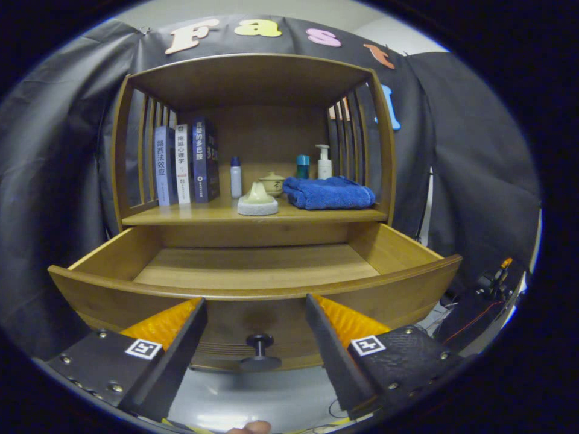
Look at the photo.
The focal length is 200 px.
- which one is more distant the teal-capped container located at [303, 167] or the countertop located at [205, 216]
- That would be the teal-capped container.
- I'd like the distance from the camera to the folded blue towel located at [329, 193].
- Roughly 14.9 inches from the viewpoint.
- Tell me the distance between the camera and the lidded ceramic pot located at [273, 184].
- The camera is 21.6 inches from the lidded ceramic pot located at [273, 184].
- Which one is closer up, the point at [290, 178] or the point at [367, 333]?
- The point at [367, 333], it seems.
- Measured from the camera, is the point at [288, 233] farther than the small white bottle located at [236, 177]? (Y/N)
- N
